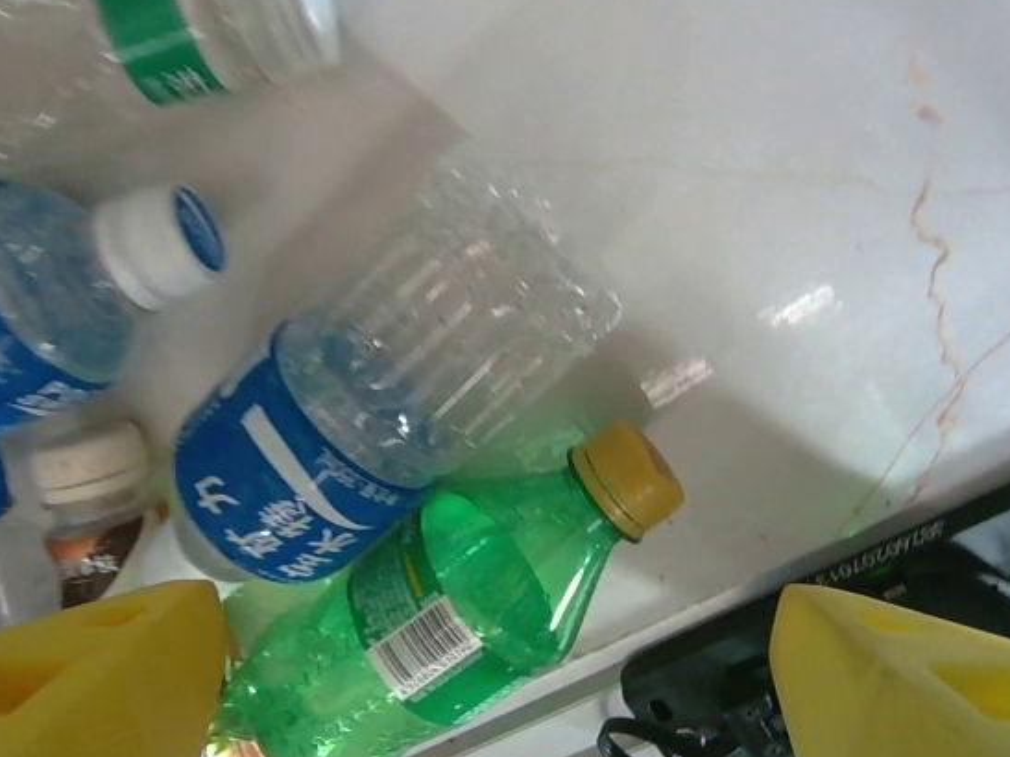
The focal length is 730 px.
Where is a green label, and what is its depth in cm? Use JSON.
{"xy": [148, 28], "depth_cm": 16.7}
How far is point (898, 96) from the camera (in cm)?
19.7
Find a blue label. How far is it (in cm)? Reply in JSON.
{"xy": [276, 497], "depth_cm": 17.9}
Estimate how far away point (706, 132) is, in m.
0.20
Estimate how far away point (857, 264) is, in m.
0.21
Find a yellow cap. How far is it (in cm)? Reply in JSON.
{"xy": [619, 466], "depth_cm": 19.5}
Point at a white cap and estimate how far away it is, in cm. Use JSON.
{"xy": [159, 244], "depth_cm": 18.5}
